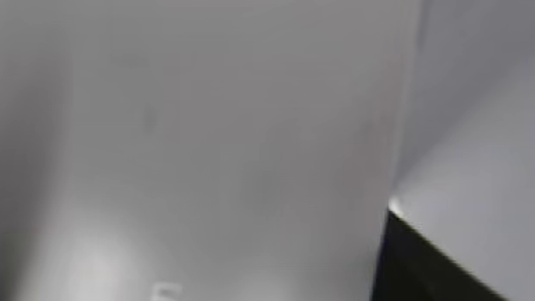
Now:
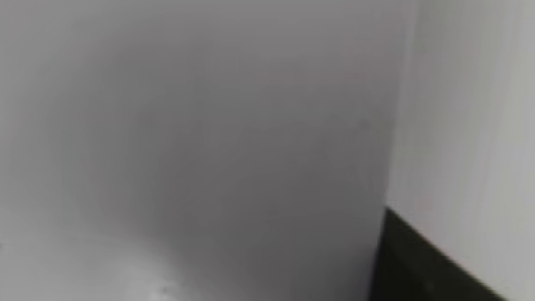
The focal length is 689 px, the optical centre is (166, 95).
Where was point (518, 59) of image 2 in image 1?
out of view
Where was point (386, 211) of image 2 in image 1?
on the gripper
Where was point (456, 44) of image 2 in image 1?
out of view
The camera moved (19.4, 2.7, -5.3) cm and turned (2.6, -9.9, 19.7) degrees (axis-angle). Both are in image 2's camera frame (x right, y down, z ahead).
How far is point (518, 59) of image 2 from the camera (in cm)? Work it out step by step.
Match in image 1: out of view, so can't triangulate
Estimated depth ≈ 18.0 cm
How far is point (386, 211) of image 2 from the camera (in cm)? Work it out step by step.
Match in image 1: it moves with the camera, so can't triangulate
Estimated depth ≈ 10.7 cm
